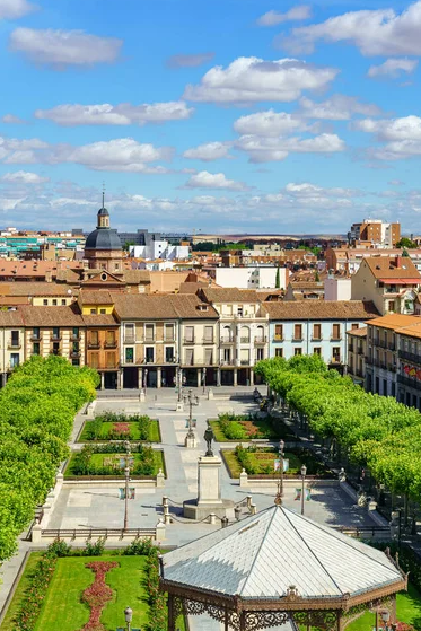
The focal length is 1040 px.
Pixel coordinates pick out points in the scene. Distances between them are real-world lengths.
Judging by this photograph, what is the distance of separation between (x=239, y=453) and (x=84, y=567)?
86.0 ft

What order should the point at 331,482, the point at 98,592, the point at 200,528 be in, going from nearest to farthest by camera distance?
the point at 98,592
the point at 200,528
the point at 331,482

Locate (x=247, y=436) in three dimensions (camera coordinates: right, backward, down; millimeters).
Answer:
(2827, -78949, 9170)

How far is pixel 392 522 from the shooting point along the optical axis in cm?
5164

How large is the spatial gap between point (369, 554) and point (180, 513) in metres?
28.9

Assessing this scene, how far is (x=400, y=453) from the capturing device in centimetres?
5341

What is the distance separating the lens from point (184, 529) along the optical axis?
52.5 metres

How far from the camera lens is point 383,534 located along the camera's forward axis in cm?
5143

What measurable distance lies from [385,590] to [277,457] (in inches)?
1746

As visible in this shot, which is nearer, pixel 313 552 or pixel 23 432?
pixel 313 552

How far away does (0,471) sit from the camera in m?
46.3

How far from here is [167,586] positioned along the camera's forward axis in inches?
1057

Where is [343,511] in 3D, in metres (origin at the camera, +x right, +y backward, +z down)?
(7.25, -56.59, 10.69)

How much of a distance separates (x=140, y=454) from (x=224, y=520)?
24.3 m

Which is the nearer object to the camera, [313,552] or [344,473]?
[313,552]

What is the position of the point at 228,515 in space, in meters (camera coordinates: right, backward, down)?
(0.95, -54.46, 10.46)

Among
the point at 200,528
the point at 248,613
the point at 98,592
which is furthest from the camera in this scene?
the point at 200,528

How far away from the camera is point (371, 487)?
202 feet

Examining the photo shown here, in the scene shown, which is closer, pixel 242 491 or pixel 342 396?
pixel 242 491

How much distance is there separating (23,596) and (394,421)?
28.1 metres

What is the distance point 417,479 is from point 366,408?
19093 millimetres

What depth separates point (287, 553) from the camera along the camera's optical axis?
87.8ft

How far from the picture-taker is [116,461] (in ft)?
226
